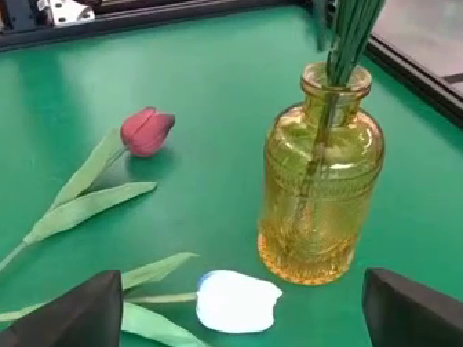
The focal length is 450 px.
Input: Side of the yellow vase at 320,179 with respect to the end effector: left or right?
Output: right
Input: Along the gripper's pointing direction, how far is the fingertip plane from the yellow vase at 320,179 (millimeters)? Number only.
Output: 124
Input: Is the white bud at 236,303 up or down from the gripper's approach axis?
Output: down
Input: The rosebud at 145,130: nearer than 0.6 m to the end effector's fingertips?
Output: Yes
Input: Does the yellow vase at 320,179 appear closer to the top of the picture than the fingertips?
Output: Yes
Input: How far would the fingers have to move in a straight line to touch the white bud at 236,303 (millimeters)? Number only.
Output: 147
